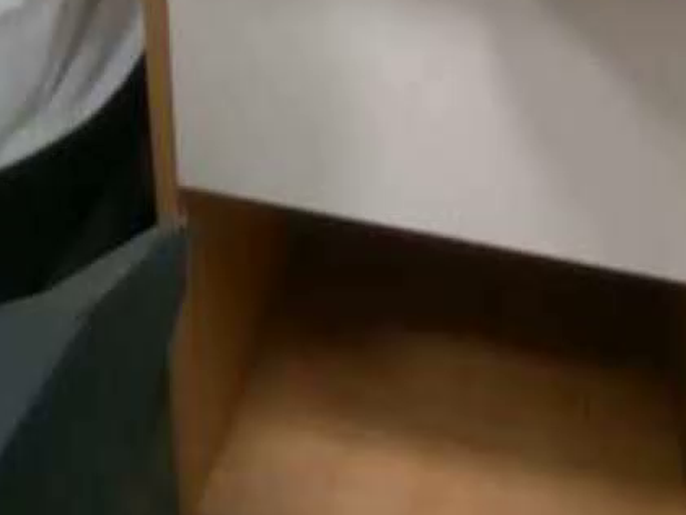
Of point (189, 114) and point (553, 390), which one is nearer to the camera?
point (189, 114)

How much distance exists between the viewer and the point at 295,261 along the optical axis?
770mm

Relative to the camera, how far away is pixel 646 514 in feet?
1.922

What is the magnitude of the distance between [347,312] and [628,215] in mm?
353

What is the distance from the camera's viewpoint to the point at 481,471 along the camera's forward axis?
0.613m

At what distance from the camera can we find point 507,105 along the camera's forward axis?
39.9cm

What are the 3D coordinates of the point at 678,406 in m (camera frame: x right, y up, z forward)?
(0.282, -0.094, 0.640)

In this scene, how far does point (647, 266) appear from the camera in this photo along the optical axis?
0.423 metres

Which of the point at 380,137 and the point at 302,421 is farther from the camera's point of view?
the point at 302,421

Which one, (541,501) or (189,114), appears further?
(541,501)

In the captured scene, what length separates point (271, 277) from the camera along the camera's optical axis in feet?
2.334

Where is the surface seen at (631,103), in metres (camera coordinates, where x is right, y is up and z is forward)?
(0.146, 0.058, 0.384)

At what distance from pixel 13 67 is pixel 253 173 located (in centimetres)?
12.5

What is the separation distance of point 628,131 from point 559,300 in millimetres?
364

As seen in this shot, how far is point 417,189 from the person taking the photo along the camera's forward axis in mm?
433

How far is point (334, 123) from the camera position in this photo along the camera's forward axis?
42.6 centimetres

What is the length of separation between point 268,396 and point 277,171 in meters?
0.246

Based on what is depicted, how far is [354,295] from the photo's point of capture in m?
0.743

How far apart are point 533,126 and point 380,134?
0.081m

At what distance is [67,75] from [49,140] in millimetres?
30

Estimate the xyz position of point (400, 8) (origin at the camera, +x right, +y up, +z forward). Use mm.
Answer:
(29, 92, 390)
